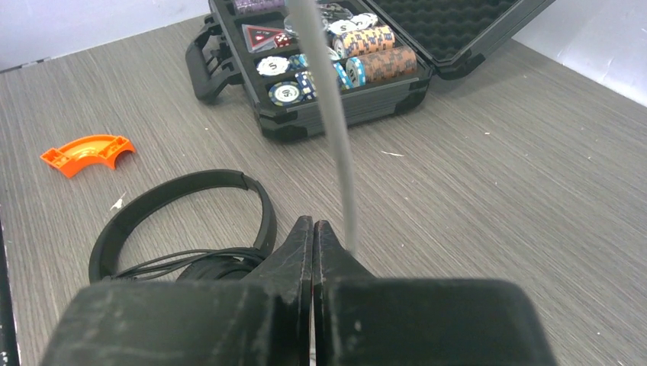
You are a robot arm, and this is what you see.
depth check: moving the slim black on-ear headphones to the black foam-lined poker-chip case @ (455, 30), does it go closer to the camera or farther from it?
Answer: farther
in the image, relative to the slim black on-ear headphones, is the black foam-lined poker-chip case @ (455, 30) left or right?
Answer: right
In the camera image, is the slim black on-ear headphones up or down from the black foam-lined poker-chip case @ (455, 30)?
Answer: down
